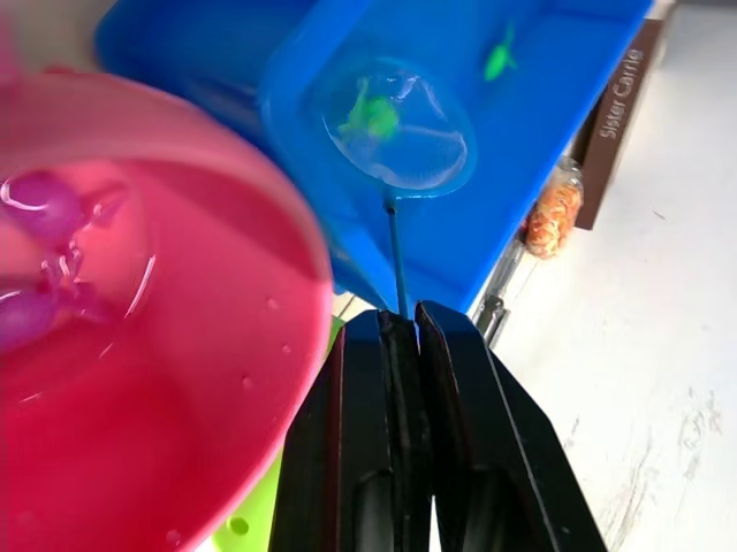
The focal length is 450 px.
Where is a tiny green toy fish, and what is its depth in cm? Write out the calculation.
Pixel: (374, 115)
Edges: (354, 105), (397, 128)
Apparent size = √((397 − 354)² + (128 − 105)²) = 49 px
Real size ≈ 2.0 cm
Distance from the camera = focal length × real size / apparent size = 450 × 2.0 / 49 = 18.4 cm
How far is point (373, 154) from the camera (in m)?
0.179
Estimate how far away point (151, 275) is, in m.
0.150
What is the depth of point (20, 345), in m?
0.130
